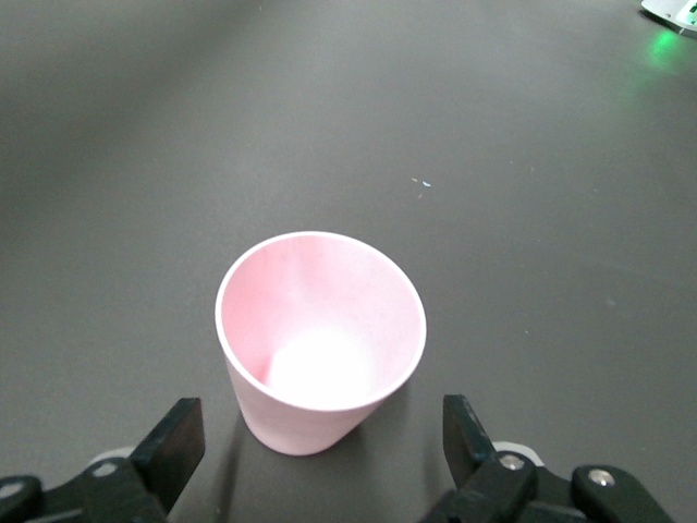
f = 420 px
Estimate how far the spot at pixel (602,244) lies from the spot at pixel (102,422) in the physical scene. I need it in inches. That's roughly 15 in.
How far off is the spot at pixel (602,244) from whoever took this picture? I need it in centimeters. I'd say 35 cm.
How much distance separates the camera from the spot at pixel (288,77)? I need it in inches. I'd say 16 in.
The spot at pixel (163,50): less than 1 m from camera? yes
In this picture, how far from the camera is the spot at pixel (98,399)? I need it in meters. 0.19 m, roughly.
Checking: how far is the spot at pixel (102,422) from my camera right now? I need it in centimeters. The depth is 19 cm.
